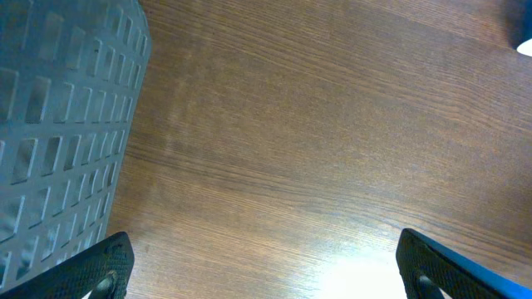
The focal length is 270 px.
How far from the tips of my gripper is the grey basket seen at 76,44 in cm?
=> 17.9cm.
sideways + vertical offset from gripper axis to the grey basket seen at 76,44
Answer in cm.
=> 12.3cm left, then 5.7cm up.
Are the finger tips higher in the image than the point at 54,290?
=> Yes.
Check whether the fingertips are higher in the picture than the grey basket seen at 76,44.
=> No.
